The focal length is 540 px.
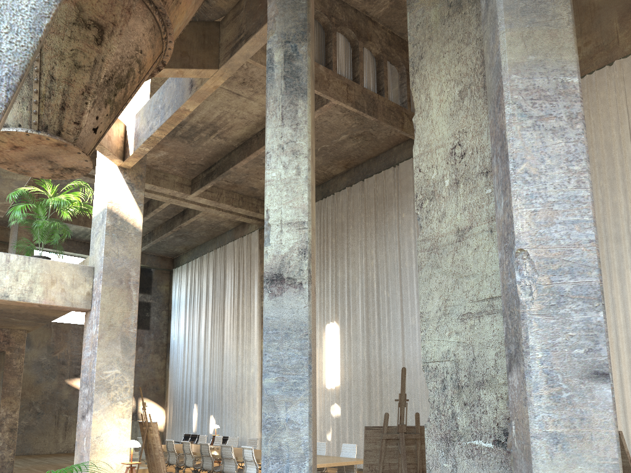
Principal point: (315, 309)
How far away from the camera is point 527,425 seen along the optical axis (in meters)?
2.11

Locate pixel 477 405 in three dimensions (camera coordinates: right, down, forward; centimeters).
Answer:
(94, 56, 315)

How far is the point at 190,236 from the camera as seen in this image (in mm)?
23969

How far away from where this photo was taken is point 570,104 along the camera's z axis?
2.29 metres

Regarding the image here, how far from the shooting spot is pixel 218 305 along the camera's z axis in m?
22.9

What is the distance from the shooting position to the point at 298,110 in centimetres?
385

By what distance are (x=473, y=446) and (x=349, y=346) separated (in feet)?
43.2

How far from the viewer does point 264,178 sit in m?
18.1

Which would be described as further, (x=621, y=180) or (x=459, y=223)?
(x=621, y=180)

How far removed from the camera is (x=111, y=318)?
851cm

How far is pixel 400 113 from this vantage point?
14038 mm

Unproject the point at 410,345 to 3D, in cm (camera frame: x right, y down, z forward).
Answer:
(254, 96, 1443)

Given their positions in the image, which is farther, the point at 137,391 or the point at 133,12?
the point at 137,391

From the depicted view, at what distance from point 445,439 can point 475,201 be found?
4.82ft

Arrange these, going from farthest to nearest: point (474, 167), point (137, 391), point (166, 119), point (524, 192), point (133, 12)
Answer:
point (137, 391) → point (166, 119) → point (133, 12) → point (474, 167) → point (524, 192)

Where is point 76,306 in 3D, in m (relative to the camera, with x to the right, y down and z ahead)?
(-3.79, -0.05, 8.57)

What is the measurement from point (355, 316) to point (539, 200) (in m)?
14.0

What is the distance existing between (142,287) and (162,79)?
1523cm

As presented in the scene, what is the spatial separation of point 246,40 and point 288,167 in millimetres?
3018

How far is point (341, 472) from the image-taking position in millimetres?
11152

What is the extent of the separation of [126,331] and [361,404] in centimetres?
855

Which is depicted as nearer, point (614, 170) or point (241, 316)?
point (614, 170)

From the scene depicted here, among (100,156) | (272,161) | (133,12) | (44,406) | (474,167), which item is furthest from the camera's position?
(44,406)
